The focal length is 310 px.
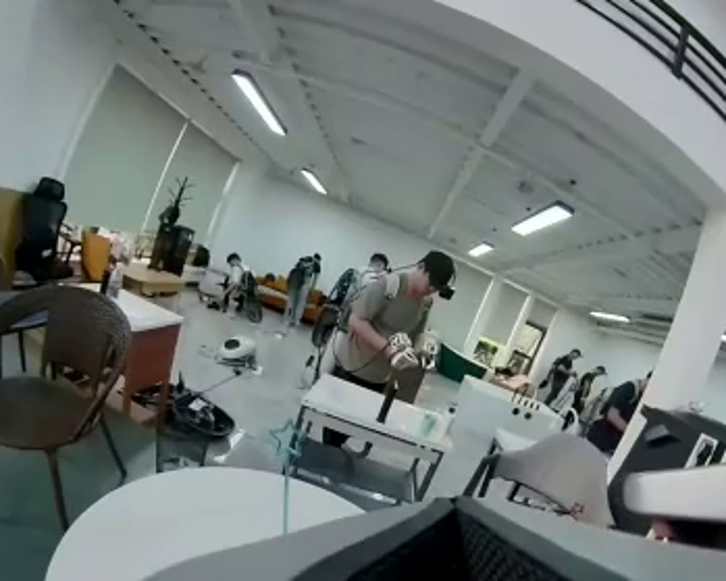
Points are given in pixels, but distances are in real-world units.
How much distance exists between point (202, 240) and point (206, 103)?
220.4cm

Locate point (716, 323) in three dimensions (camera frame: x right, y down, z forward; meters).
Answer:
(1.927, 0.106, 1.030)

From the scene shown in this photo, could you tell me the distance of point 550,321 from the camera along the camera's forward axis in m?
4.001

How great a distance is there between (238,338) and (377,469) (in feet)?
8.076

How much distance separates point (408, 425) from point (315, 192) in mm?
4702

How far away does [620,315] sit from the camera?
3.538m

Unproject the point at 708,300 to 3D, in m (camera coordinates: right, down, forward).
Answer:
(1.900, -0.025, 1.086)

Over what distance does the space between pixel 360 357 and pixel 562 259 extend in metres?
3.387

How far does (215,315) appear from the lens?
187.74 inches

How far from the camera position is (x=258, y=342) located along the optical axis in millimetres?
4384

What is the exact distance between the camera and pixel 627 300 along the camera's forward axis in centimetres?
351.5

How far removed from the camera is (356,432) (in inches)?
52.75

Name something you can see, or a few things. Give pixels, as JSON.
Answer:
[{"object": "stick", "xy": [286, 500]}, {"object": "table", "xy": [163, 546]}]

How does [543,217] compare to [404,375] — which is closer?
[543,217]

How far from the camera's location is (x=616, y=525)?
0.729 m

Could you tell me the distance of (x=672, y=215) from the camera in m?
1.849

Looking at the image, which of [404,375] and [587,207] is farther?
[404,375]

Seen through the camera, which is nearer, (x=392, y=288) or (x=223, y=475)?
(x=223, y=475)
